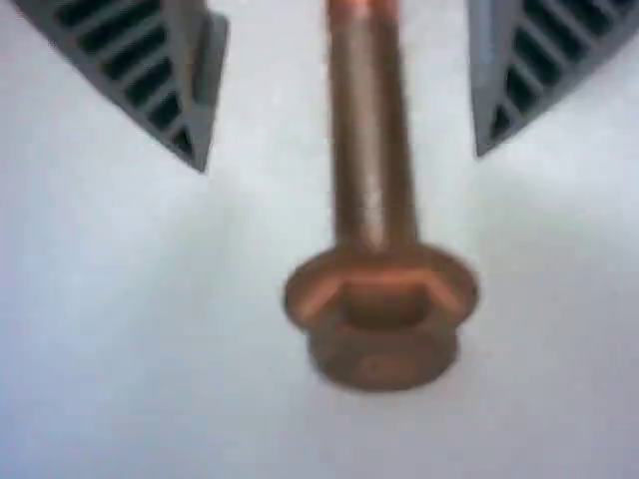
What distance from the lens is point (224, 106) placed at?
11.2cm

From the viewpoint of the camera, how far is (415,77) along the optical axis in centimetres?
10.6

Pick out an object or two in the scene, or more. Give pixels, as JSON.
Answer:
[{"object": "copper bolt", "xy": [373, 309]}]

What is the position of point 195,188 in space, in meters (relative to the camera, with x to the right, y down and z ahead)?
(-0.030, -0.012, 0.122)

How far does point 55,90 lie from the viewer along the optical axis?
111mm

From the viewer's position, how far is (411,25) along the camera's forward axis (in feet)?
0.330

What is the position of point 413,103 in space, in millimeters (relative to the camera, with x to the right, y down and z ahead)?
(25, -31, 109)

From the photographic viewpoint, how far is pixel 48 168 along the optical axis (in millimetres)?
120

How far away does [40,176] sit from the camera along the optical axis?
12.1 cm

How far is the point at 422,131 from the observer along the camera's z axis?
4.39 inches

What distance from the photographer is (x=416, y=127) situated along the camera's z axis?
0.111 meters

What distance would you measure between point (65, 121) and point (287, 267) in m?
0.069
